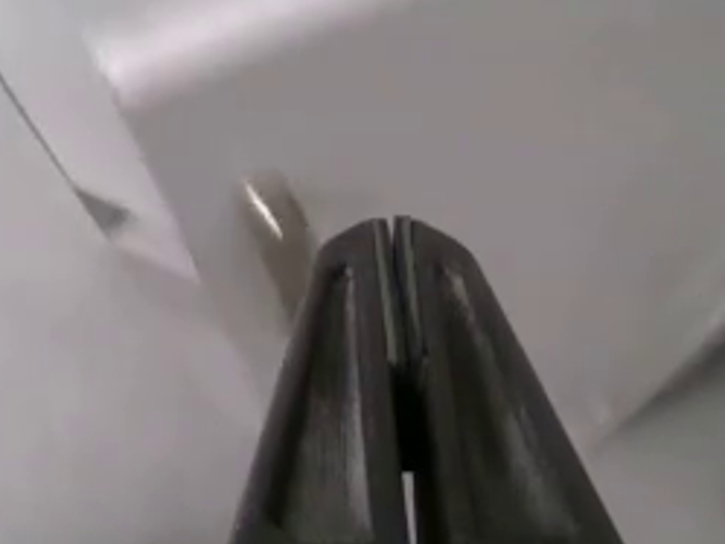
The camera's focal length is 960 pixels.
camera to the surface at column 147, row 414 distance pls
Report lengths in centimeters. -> 104.7cm
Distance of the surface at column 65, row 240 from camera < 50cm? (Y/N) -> N
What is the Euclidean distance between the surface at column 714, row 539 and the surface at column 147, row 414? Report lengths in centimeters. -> 61.2cm
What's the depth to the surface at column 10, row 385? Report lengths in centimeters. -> 106.4cm
